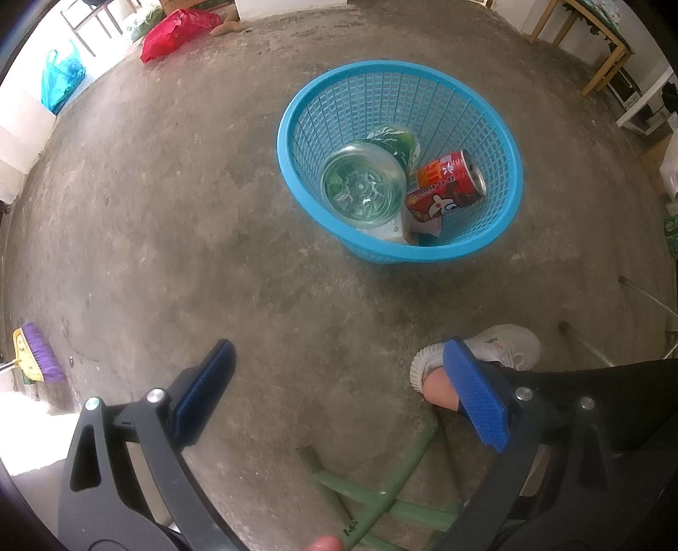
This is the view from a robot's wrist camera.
Question: Going by depth from the camera, is the white shoe near <508, 349> the nearer one relative to the red drink can near <445, 188>?
Answer: No.

Question: Which has the lower depth value, the green plastic bottle near <364, 186> or the bare concrete floor near <169, 211>? Reply in plain English.
Answer: The green plastic bottle is the nearer one.

Question: Which is closer to where the photo was taken from, the spot at pixel <263, 268> or the spot at pixel <450, 193>? Reply in plain English.
Answer: Looks like the spot at pixel <450, 193>.

